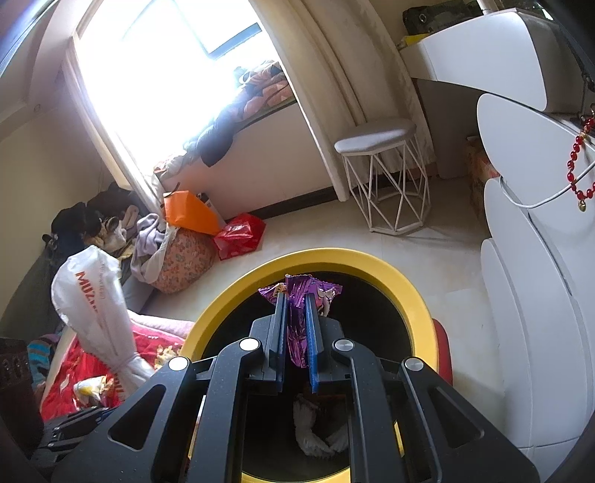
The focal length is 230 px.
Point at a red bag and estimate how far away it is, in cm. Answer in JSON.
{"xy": [242, 233], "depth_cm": 140.9}
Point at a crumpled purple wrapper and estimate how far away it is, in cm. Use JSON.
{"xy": [297, 293], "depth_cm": 12.5}
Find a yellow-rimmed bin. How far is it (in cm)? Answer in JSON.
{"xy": [401, 286], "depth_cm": 17.5}
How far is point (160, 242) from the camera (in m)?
1.30
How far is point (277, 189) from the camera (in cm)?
143.2
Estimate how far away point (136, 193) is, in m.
1.50
